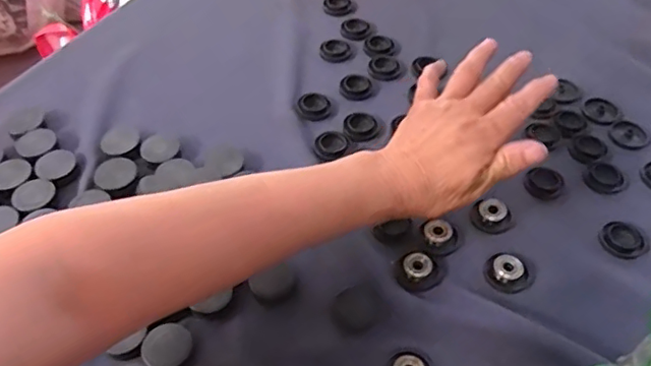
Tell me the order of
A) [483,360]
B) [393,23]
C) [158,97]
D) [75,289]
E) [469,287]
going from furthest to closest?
[393,23]
[158,97]
[469,287]
[483,360]
[75,289]

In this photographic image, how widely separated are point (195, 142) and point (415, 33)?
0.282 meters

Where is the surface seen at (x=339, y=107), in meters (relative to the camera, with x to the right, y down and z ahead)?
(0.013, -0.073, 0.552)

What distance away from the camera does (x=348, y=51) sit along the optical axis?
60.5cm

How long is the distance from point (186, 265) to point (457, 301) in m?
0.206

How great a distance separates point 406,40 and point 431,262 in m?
0.299

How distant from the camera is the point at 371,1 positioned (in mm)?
683

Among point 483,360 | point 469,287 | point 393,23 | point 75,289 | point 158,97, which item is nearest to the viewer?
point 75,289

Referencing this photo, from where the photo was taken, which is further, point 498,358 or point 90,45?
point 90,45

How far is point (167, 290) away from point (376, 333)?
0.160 meters

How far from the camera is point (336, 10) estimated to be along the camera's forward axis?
658mm

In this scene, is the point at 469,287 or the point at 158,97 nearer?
the point at 469,287

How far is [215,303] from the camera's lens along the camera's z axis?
0.409m

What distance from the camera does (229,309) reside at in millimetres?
420

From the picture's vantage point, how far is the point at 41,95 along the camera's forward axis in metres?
0.561

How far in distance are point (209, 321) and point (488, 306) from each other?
20.5cm

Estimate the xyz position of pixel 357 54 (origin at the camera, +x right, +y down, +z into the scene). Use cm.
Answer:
(3.4, -13.6, 60.8)

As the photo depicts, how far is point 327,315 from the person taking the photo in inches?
16.54

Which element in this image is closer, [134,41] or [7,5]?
[134,41]

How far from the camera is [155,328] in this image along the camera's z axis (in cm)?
40.0

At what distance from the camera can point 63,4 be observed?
137.8 cm

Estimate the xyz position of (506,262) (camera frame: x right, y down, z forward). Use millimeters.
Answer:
(137, 61, 438)

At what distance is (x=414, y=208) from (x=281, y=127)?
19.4cm
